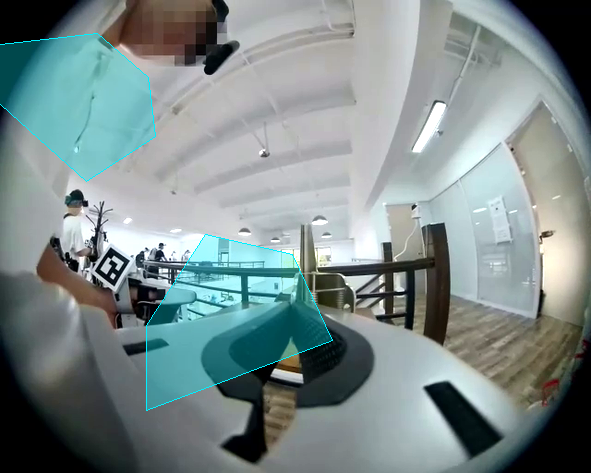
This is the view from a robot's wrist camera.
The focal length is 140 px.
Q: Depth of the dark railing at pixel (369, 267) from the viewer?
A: 3.1 feet
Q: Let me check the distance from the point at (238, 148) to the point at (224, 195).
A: 8.3 feet
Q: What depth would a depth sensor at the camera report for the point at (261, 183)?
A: 14.9 feet
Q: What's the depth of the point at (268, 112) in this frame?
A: 6.9 feet
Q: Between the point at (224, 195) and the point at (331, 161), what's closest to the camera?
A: The point at (331, 161)
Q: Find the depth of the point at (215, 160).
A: 10.8 feet
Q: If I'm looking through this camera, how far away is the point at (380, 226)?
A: 10.5 feet
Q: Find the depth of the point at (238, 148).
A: 9.8 feet
